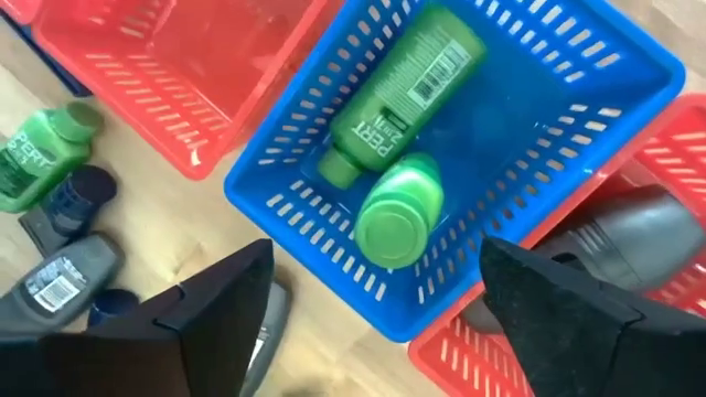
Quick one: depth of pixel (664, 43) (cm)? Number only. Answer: 16.7
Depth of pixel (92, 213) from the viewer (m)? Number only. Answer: 0.241
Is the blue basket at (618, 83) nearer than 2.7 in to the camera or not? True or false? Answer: False.
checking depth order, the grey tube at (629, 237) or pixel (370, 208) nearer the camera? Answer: pixel (370, 208)
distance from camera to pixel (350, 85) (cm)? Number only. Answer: 18.3
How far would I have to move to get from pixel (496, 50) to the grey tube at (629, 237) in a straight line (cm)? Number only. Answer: 10.4
